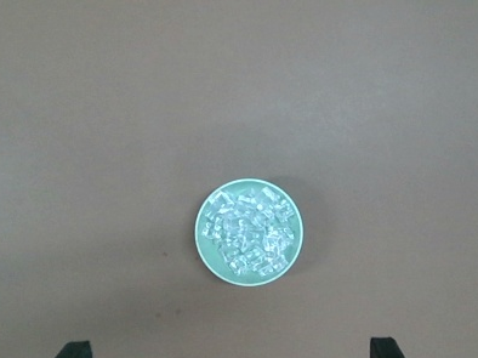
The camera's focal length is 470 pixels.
Does the green bowl have a width larger than 97 millimetres? Write 1 for yes and 0 for no. -> 1
